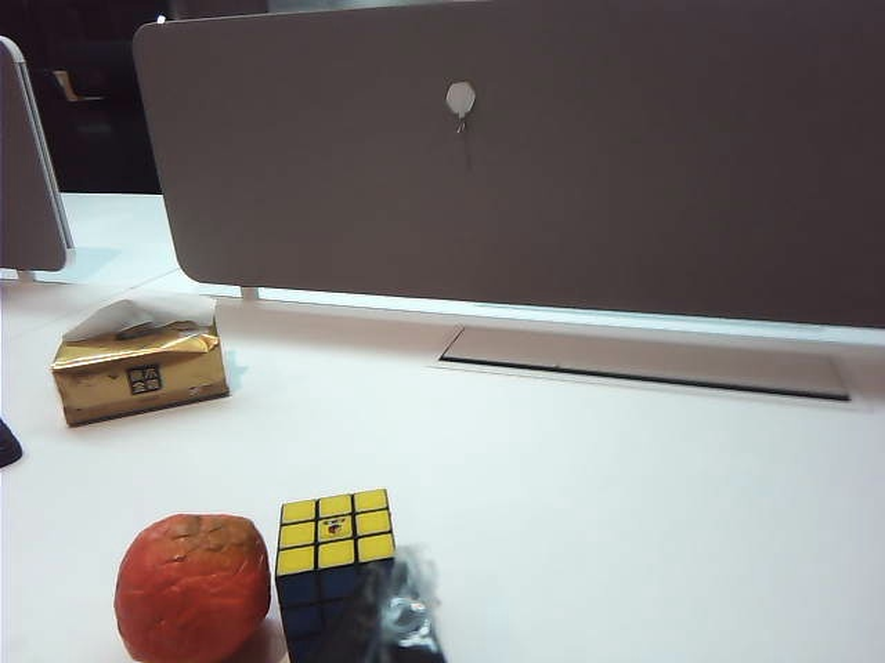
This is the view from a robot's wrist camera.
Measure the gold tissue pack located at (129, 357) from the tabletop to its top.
0.081 meters
